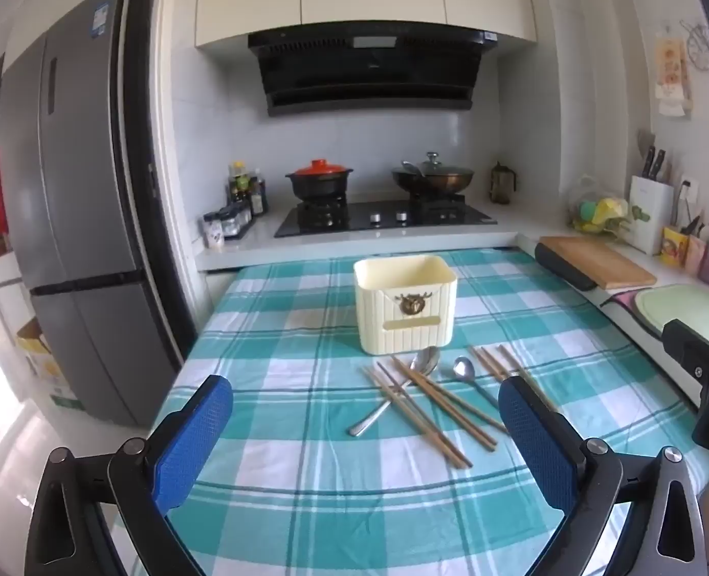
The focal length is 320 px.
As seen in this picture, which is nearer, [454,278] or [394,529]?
[394,529]

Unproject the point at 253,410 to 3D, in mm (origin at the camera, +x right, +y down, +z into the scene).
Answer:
(-150, 179, 425)

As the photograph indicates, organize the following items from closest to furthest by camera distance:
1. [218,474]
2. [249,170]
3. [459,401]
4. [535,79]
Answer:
[218,474], [459,401], [535,79], [249,170]

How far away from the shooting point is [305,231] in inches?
39.66

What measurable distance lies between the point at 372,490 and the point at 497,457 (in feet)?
0.515

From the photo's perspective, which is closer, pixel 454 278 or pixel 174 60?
pixel 454 278

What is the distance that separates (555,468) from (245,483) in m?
0.362

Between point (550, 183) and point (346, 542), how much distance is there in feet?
4.065

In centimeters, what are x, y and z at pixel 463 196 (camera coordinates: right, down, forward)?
(40.6, -34.2, 109.7)

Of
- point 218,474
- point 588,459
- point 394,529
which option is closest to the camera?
point 588,459

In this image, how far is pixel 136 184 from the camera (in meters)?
0.707

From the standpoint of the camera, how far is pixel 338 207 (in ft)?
3.658

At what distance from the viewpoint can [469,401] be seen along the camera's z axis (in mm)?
411

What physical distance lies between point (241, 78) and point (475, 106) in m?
1.094

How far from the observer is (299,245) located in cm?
90.7

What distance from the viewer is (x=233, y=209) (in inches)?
39.97

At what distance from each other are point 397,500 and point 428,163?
109.6cm

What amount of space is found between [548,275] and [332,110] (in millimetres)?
1095

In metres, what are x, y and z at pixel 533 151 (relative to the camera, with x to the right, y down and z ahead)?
(0.722, -0.557, 1.046)

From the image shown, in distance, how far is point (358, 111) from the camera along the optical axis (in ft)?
4.087

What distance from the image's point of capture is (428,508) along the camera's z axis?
0.273 metres

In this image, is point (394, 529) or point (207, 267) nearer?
point (394, 529)

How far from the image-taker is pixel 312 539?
0.814 feet
